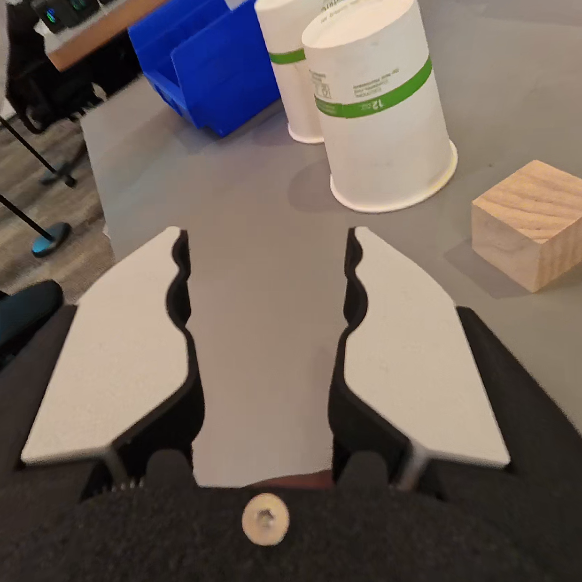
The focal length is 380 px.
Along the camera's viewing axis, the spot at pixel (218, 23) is 316 millimeters out.
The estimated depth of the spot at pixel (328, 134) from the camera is 236 millimeters.
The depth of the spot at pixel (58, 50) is 596 millimeters.
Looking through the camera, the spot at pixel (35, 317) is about 412 millimeters away.
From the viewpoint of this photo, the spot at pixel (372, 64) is 187 millimeters away.
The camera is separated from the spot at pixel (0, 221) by 2477 millimeters.
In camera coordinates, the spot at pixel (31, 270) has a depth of 1924 millimeters.
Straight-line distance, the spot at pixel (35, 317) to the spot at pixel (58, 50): 499 millimeters.
